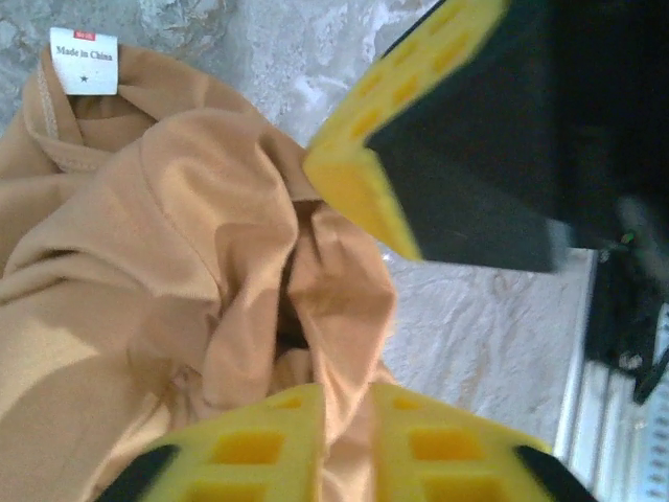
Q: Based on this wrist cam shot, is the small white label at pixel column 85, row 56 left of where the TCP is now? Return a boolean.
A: True
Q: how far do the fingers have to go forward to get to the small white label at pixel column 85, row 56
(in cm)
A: 12.6 cm
